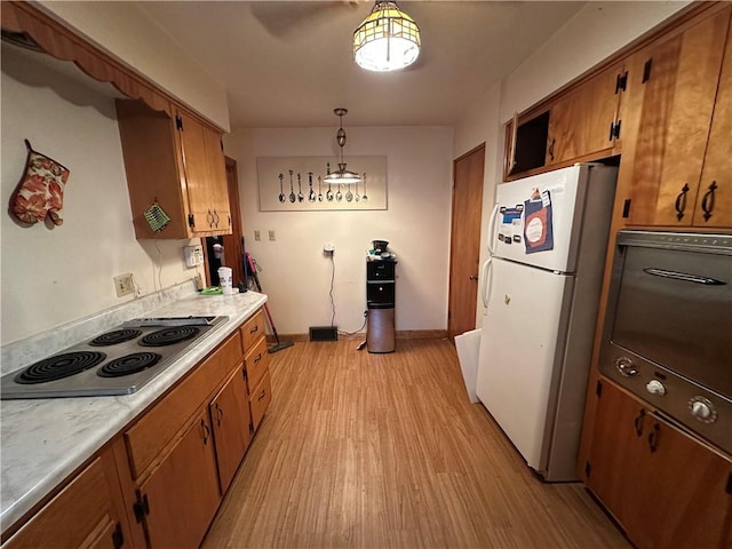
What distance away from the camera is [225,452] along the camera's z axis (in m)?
1.52

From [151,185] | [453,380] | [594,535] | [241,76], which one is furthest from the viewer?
[453,380]

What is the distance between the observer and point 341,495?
160cm

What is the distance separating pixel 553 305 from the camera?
4.78 feet

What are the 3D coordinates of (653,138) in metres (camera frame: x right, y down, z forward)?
(1.13, -0.53, 1.18)

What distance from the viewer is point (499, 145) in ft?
7.69

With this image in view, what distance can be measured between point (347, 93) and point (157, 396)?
7.73ft

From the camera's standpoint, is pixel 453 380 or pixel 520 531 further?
pixel 453 380

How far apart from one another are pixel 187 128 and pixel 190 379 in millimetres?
1462

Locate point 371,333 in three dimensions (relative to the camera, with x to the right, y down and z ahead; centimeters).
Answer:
(6, 65, 330)

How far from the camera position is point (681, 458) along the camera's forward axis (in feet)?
3.50

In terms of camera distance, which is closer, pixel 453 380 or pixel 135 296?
pixel 135 296

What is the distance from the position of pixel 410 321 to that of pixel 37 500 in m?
3.29

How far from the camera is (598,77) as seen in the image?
145cm

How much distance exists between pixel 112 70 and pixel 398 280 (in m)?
2.89

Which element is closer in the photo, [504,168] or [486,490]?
[486,490]

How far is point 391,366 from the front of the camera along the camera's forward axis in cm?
302

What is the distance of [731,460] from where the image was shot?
92 cm

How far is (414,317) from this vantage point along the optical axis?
3.66m

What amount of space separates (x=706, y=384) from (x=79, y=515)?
1.86 metres

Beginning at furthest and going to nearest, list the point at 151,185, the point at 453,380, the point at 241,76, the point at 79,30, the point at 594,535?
the point at 453,380
the point at 241,76
the point at 151,185
the point at 594,535
the point at 79,30

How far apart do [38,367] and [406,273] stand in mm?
3008

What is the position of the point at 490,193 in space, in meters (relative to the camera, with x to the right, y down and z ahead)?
(1.03, -0.67, 2.48)
